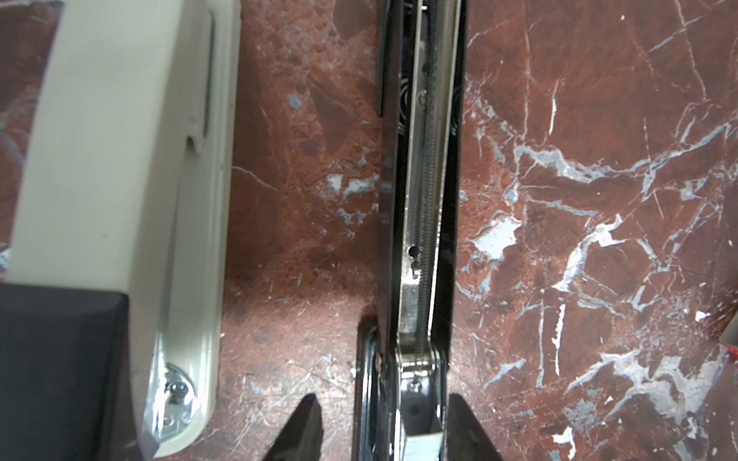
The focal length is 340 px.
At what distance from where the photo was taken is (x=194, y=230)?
116mm

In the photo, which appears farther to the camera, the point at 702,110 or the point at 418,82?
the point at 702,110

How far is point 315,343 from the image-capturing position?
13.8 centimetres

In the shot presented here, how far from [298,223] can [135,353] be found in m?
0.064

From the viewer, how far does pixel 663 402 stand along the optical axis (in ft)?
0.553

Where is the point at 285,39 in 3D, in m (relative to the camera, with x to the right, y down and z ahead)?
(-0.029, -0.063, 0.120)

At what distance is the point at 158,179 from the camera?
0.081 m

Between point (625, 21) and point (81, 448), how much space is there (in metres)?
0.213

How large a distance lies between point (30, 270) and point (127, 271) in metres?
0.017

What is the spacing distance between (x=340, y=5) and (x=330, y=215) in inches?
2.78

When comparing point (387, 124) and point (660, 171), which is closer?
point (387, 124)

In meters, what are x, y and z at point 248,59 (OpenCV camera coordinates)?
(-0.042, -0.056, 0.119)

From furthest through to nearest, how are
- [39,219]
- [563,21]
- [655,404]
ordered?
[655,404] → [563,21] → [39,219]

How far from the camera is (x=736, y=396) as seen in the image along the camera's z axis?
6.90 inches

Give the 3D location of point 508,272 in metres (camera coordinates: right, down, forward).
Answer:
(0.061, 0.017, 0.145)

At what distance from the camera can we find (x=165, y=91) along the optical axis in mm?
80

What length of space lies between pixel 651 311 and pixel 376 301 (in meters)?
0.135

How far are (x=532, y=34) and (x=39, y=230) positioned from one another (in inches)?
6.38

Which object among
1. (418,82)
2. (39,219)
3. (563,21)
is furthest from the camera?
(563,21)

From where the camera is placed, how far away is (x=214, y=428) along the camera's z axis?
137 millimetres

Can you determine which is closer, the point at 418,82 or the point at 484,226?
the point at 418,82

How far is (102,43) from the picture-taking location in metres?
0.077

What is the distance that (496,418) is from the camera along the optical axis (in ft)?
0.509
